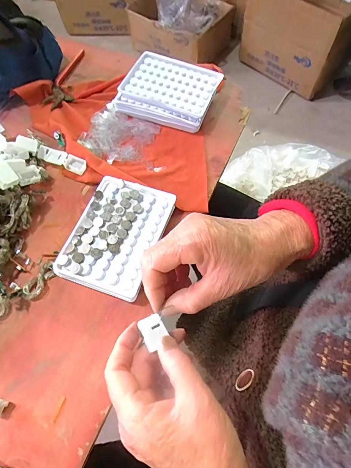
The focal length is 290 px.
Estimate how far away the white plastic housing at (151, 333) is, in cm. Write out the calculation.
Opposite edges: (142, 319), (157, 350)
Real span ≈ 2.8 cm
Span in pixels = sqrt((157 - 142)^2 + (350 - 319)^2) = 34 px
Distance = focal length * real span / span in pixels = 290 * 2.8 / 34 = 23.9 cm
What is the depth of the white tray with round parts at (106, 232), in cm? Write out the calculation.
Opposite edges: (136, 183), (91, 288)
Real span ≈ 13.0 cm
Span in pixels = sqrt((136 - 91)^2 + (288 - 183)^2) = 114 px
Distance = focal length * real span / span in pixels = 290 * 13.0 / 114 = 33.1 cm
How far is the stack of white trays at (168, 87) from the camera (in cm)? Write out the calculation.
Opposite edges: (122, 80), (209, 106)
Real span ≈ 13.6 cm
Span in pixels = sqrt((209 - 122)^2 + (106 - 80)^2) = 91 px
Distance = focal length * real span / span in pixels = 290 * 13.6 / 91 = 43.3 cm
